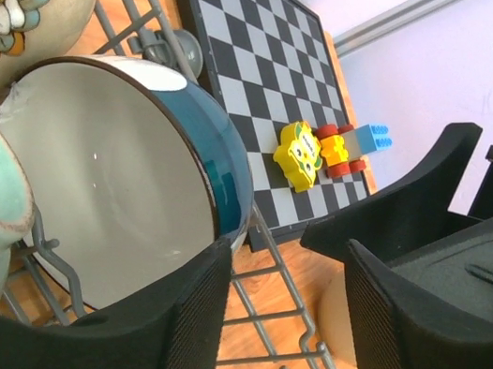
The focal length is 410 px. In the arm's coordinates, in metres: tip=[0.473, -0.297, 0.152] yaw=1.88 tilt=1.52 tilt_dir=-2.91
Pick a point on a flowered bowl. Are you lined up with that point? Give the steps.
Flowered bowl: pixel (5, 16)
Spot straight below the gripper: (86, 309)
Error right in the picture ≈ -0.102 m
Error up in the picture ≈ 0.059 m
Picture right, in the arm's axes = (cos(yaw), sin(yaw)) = (cos(1.88), sin(1.88)) = (-0.304, 0.953)
Picture up, in the arm's axes = (-sin(yaw), cos(yaw)) = (-0.953, -0.304)
Move = error right × picture right + error up × picture up = -0.102 × (-0.304, 0.953) + 0.059 × (-0.953, -0.304) = (-0.025, -0.115) m
Goal = tip + move = (0.473, -0.297) + (-0.025, -0.115) = (0.448, -0.412) m
Distance to move = √((-0.025)² + (-0.115)²) = 0.118 m
Lined up (within 0.02 m)? 0.118 ≥ 0.02, so no
